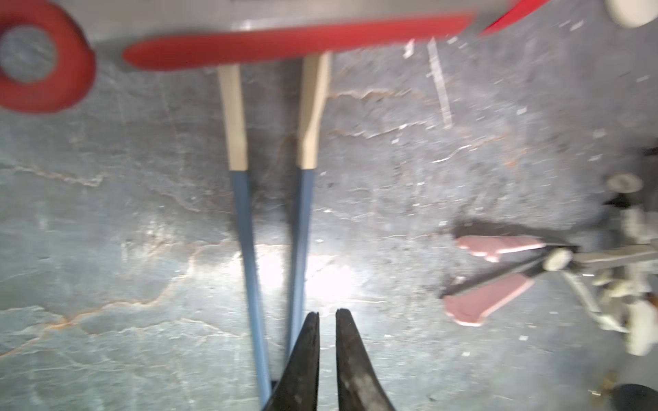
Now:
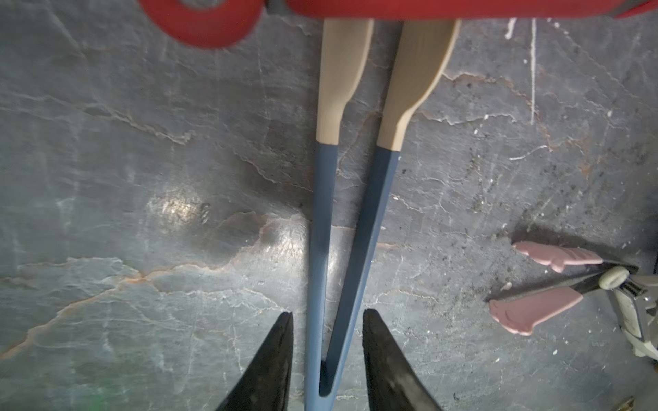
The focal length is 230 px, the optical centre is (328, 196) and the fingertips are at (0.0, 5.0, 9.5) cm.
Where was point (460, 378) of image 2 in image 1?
[431, 378]
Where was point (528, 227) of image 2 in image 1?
[467, 222]
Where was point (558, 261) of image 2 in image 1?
[493, 251]
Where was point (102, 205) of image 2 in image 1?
[15, 255]
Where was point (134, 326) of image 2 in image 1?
[64, 374]
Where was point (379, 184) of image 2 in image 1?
[299, 201]
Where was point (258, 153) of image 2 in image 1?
[177, 186]
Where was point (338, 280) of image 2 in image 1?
[282, 297]
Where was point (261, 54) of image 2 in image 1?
[165, 95]
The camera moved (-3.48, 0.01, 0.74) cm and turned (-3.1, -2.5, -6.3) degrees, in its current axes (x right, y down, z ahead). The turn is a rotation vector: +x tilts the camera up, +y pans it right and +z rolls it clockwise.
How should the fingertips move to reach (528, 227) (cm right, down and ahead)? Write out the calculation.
Same point in image 1: (467, 222)
Lens distortion: small
Without the rotation = (467, 222) rotated by (3.1, 2.5, 6.3) degrees = (477, 226)
Parallax in x = 477 - 528 = -51 px
Pixels from centre = 477 - 328 = 149 px
Depth = (focal length × move right - pixels from centre × move ahead) / parallax = (230 × (-3.48) - 149 × 0.74) / (-51) = (-800.4 - 110.26) / (-51) = -910.66 / (-51) = 17.9 cm
Right of the camera = (x - centre x) × depth / focal length = (528 - 328) × 17.9 / 230 = 15.6 cm
Down from the camera = (y - centre y) × depth / focal length = (227 - 196) × 17.9 / 230 = 2.4 cm
Offset = (right, down, depth) - fingertips = (15.6, 2.4, 17.9) - (0.0, 5.0, 9.5) = (15.6, -2.6, 8.4) cm
Would closing now pinch that exact spot? no
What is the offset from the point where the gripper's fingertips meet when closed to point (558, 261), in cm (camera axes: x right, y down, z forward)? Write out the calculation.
Same point in image 1: (493, 251)
Lens distortion: small
Without the rotation = (493, 251) rotated by (3.1, 2.5, 6.3) degrees = (500, 258)
Parallax in x = 500 - 558 = -58 px
Pixels from centre = 500 - 328 = 172 px
Depth = (focal length × move right - pixels from centre × move ahead) / parallax = (230 × (-3.48) - 172 × 0.74) / (-58) = (-800.4 - 127.28) / (-58) = -927.68 / (-58) = 16.0 cm
Right of the camera ≈ 16.0 cm
Down from the camera ≈ 4.3 cm
Offset = (right, down, depth) - fingertips = (16.0, 4.3, 16.0) - (0.0, 5.0, 9.5) = (16.0, -0.7, 6.5) cm
Would closing now pinch that exact spot? no
